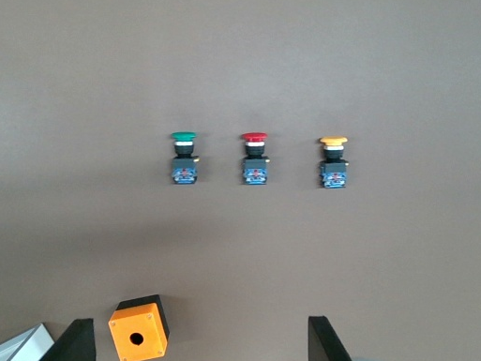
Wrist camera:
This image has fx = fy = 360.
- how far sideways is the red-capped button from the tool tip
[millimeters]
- 50 mm right to line up with the red-capped button.
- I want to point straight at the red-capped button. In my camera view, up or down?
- Shift up.
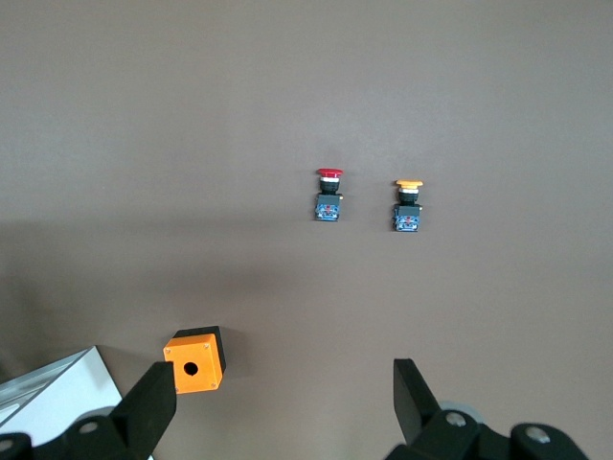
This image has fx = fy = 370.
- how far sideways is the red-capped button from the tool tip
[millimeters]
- 50 mm right to line up with the red-capped button.
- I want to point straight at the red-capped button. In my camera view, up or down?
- Shift up.
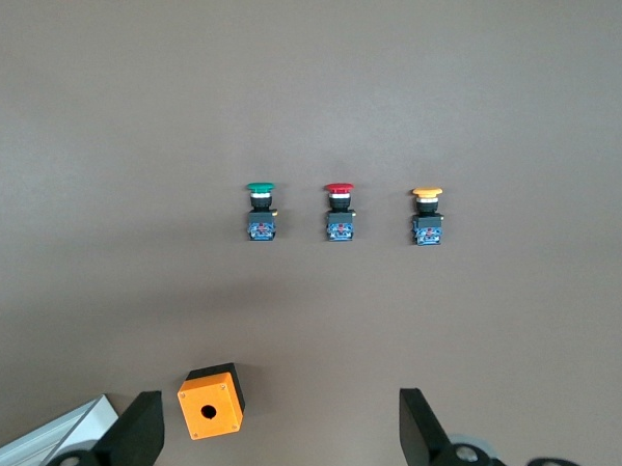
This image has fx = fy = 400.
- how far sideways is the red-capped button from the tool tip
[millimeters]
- 50 mm right to line up with the red-capped button.
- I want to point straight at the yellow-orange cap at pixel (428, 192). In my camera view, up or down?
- Shift up.
